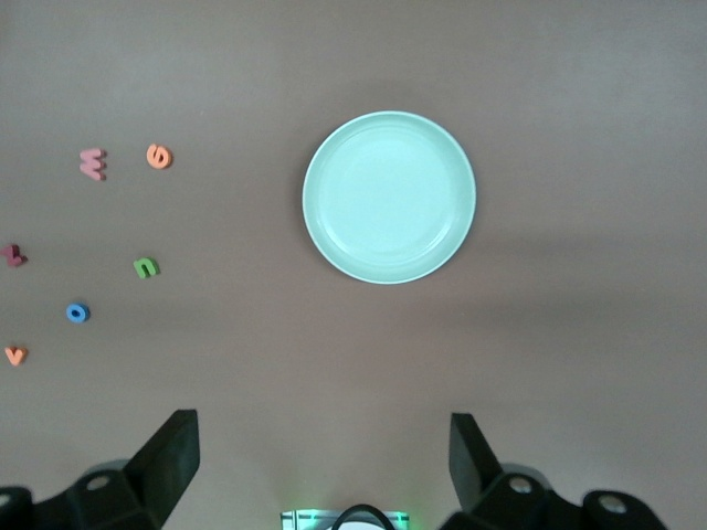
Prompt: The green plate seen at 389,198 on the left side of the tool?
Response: no

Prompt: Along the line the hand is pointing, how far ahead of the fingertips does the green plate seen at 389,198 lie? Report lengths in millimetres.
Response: 360 millimetres

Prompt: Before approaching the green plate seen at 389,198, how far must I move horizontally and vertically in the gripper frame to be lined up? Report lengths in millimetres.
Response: 54 millimetres right, 100 millimetres up

